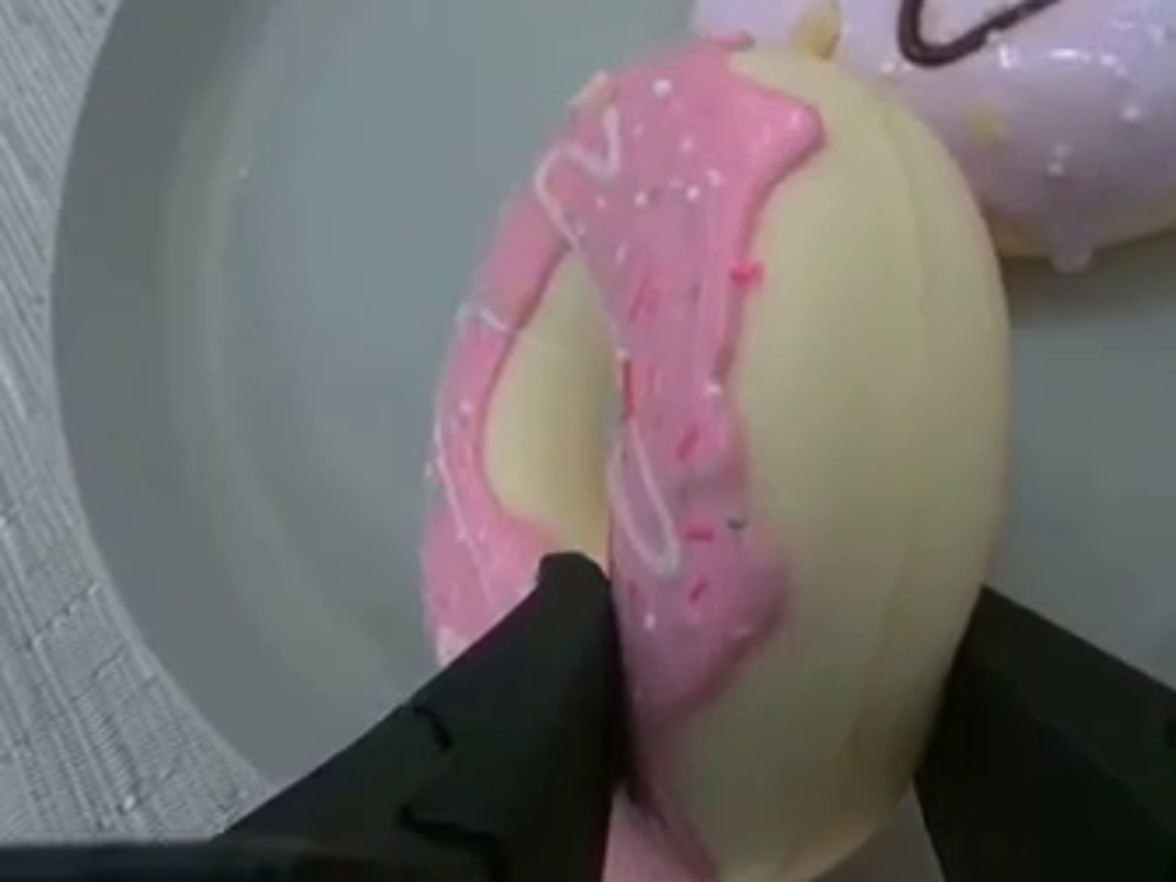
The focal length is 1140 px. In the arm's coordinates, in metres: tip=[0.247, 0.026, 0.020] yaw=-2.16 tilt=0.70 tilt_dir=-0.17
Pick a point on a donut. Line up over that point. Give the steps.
Donut: pixel (726, 393)
Where the gripper would land: (757, 599)
Error right in the image ≈ 0.006 m, ignoring height (the point only appears left of the landing spot because of the viewpoint)
Error up in the image ≈ 0.011 m
Image right, in the arm's axes = (cos(yaw), sin(yaw)) = (cos(-2.16), sin(-2.16)) = (-0.556, -0.831)
Image up, in the arm's axes = (-sin(yaw), cos(yaw)) = (0.831, -0.556)
Move = error right * image right + error up * image up = 0.006 * (-0.556, -0.831) + 0.011 * (0.831, -0.556) = (0.006, -0.011) m
Goal = tip + move = (0.247, 0.026) + (0.006, -0.011) = (0.253, 0.015) m
Distance to move = sqrt(0.006^2 + (-0.011)^2) = 0.013 m
Already lined up (within 0.02 m)? 0.013 < 0.02, so yes
